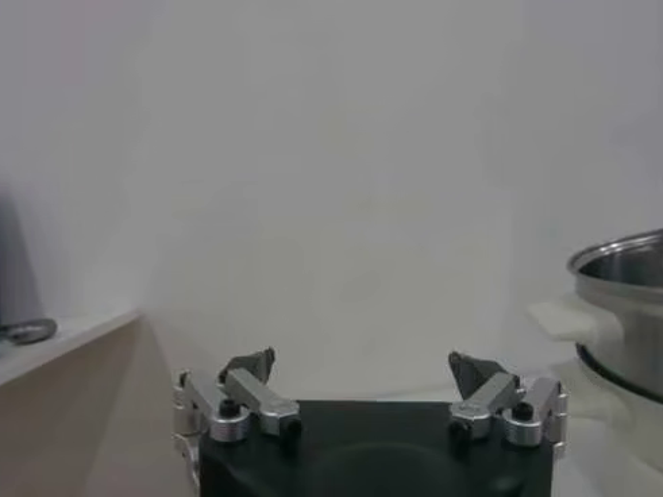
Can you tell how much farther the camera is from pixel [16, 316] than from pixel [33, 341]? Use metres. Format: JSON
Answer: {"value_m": 0.193}
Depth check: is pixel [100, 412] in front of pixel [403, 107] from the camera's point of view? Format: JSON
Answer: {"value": false}
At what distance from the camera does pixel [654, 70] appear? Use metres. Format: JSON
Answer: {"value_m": 0.603}
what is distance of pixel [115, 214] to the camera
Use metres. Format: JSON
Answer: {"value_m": 0.721}
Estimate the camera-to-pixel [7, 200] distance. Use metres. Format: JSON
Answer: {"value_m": 0.745}
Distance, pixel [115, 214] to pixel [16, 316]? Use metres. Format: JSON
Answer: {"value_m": 0.257}
